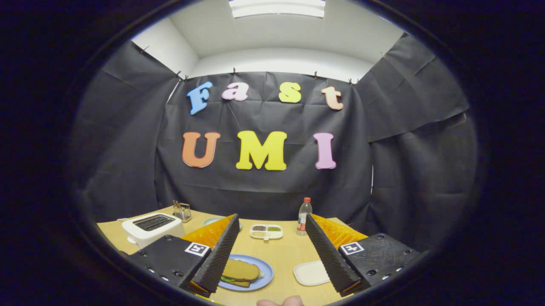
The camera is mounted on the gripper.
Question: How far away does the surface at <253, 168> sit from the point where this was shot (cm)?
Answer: The surface at <253, 168> sits about 93.0 cm away.

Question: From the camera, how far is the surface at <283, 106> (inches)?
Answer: Roughly 39.8 in.

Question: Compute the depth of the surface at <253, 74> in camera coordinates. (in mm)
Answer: I'd say 1040 mm.

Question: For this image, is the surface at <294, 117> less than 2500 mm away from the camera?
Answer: Yes

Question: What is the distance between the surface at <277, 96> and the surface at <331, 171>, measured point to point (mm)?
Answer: Roughly 796 mm.

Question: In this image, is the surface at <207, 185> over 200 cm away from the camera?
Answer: No

